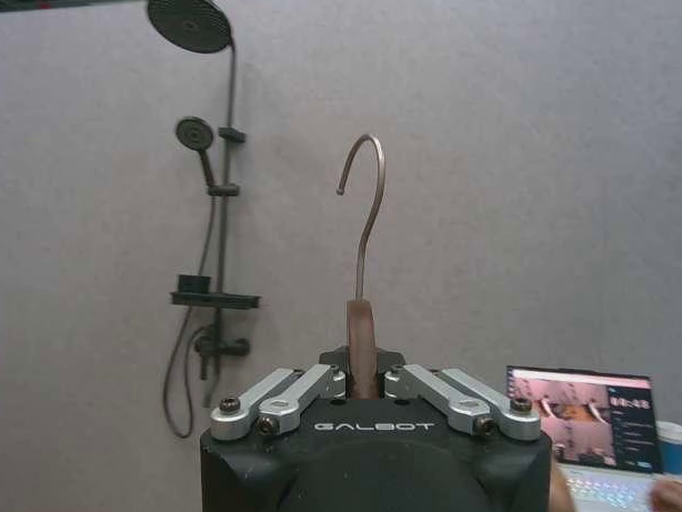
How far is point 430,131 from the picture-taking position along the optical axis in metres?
1.384

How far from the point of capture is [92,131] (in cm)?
163.7

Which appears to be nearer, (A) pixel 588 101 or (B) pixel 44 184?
(A) pixel 588 101

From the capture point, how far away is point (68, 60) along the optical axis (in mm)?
1668

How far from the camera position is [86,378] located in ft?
5.282

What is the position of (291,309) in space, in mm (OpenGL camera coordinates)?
(-165, -179, -1458)

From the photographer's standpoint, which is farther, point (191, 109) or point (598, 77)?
point (191, 109)

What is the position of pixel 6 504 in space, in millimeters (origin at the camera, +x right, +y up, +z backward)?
(-1299, -967, -1667)

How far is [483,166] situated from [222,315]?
990mm

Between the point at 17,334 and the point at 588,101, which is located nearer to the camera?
the point at 588,101

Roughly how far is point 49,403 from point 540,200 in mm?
1893

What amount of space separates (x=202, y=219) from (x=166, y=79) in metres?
0.537

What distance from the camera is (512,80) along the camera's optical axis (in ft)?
4.389

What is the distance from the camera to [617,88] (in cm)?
127.9

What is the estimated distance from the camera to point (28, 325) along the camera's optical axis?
1670 mm

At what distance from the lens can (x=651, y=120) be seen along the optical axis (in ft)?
4.126

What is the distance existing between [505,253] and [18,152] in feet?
6.096

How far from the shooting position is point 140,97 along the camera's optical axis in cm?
159.9

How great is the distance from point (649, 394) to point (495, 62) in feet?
3.360

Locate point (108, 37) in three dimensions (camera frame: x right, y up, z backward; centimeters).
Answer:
(-87.8, 82.6, -163.6)

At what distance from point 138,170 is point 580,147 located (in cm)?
148.4
